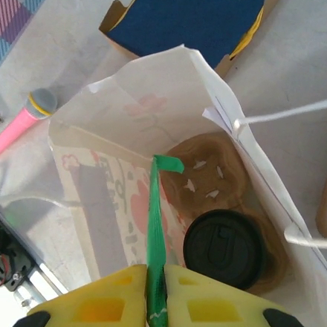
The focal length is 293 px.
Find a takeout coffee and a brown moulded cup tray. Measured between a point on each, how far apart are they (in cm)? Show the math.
Takeout coffee: pixel (224, 246), depth ≈ 30.3 cm
Brown moulded cup tray: pixel (202, 176), depth ≈ 43.8 cm
Difference across the image ≈ 7.0 cm
Depth difference = 43.8 − 30.3 = 13.5 cm
Total distance = √(difference across the image² + depth difference²) = √(7.0² + 13.5²) = 15.2 cm
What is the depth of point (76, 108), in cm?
22.2
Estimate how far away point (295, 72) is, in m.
0.420
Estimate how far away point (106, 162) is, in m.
0.268
